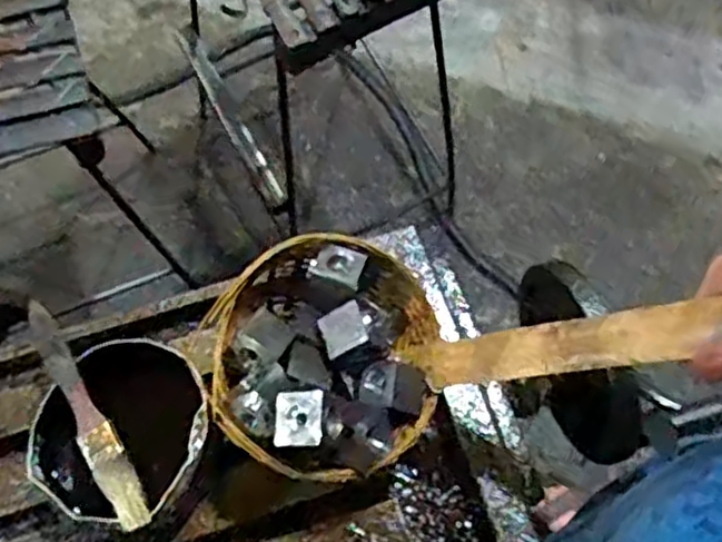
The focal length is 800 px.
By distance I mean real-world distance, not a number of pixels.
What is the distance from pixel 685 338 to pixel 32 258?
1.389m

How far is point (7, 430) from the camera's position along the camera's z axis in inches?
20.50

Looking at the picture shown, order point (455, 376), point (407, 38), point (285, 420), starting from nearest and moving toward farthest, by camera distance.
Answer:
1. point (285, 420)
2. point (455, 376)
3. point (407, 38)

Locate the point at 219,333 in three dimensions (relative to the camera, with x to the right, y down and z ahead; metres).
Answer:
(-0.081, 0.036, 0.457)

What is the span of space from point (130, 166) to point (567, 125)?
2.916 ft

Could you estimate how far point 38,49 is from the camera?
0.992 meters

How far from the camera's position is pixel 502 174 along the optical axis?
1607mm

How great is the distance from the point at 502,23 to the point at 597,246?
538 millimetres

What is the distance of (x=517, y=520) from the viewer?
0.506 metres

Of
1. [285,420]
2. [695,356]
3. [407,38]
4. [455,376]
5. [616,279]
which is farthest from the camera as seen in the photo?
[407,38]

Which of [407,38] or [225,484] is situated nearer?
[225,484]

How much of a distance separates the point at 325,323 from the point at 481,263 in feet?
3.636

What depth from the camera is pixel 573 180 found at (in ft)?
5.273

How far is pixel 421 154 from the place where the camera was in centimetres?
159.7

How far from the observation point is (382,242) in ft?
1.901

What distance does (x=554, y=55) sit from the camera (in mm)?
1721

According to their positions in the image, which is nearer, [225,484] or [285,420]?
[285,420]

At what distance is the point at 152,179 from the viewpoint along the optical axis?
4.932 feet

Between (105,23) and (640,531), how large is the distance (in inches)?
65.48

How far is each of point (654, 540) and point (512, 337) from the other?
0.123 meters

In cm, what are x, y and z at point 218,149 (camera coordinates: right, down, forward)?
(-29.1, -24.8, 162.6)

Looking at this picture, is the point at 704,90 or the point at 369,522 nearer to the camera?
the point at 369,522

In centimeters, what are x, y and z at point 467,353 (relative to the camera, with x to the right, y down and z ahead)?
(6.1, 4.7, 46.1)
